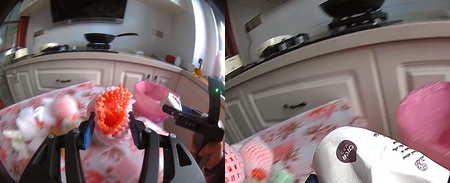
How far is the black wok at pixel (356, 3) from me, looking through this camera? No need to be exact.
26 in
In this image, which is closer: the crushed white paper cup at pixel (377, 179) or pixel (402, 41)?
the crushed white paper cup at pixel (377, 179)
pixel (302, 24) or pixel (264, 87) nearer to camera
pixel (264, 87)
